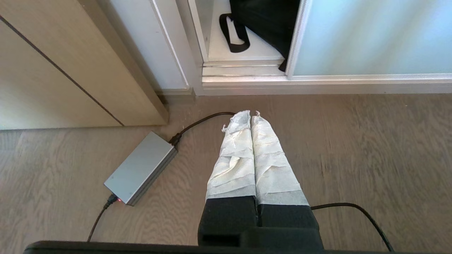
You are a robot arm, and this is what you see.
At full length, the grey power brick measures close to 22.1 cm.
From the lens, the grey power brick is about 71.6 cm away.
The span of the grey power brick from edge to edge is 11.5 cm.
